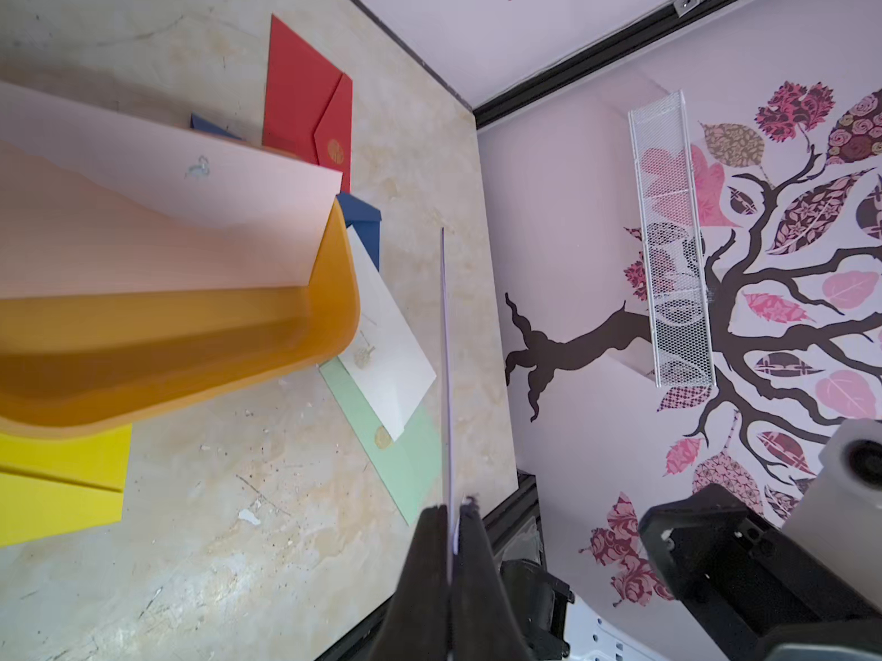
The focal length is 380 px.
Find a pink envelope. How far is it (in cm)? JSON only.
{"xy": [85, 199], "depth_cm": 20.6}
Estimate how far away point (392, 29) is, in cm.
61.8
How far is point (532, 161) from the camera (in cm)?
80.1
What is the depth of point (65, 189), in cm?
19.8
